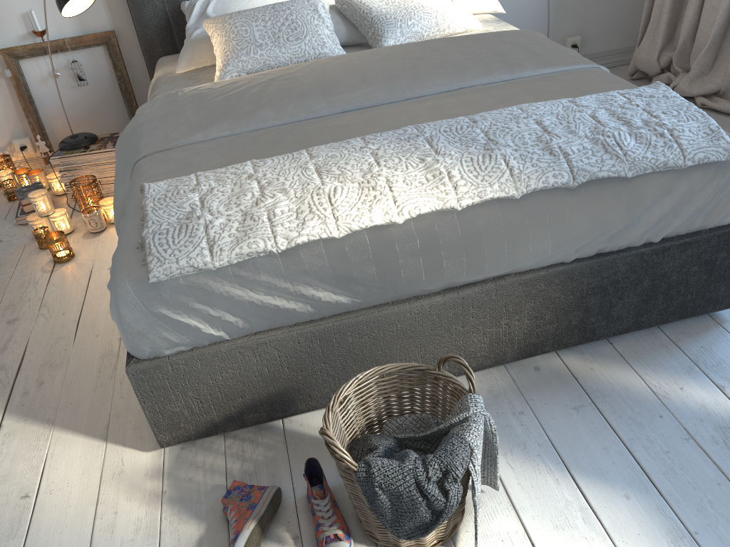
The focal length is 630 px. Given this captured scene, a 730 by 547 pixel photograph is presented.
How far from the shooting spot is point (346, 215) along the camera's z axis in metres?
1.41

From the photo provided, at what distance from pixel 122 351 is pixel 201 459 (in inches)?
22.9

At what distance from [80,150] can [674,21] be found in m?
2.93

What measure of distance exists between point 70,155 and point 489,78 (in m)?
1.91

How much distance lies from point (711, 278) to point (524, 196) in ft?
2.10

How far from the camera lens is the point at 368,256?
1425mm

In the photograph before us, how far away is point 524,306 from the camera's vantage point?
162 centimetres

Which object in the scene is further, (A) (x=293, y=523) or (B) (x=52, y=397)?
(B) (x=52, y=397)

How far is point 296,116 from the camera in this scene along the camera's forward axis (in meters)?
1.98

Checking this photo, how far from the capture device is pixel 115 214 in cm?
204

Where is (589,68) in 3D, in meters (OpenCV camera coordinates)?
(0.75, -0.72, 2.11)

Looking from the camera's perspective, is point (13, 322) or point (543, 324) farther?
point (13, 322)

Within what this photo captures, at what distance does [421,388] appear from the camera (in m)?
1.41

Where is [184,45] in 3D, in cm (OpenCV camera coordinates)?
(-75, -101, 265)

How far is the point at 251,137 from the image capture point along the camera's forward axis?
6.29 ft

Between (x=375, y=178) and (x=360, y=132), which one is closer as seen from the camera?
(x=375, y=178)

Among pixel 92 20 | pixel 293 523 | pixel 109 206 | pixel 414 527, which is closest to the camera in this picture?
pixel 414 527

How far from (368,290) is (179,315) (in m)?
0.43

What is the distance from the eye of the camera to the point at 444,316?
1573 mm

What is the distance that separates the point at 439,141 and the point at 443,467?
81cm

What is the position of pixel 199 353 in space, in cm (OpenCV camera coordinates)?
(-38, 16, 147)

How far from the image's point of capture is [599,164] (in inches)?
58.2

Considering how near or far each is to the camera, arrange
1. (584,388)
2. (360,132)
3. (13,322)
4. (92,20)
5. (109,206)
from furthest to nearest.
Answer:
(92,20)
(109,206)
(13,322)
(360,132)
(584,388)
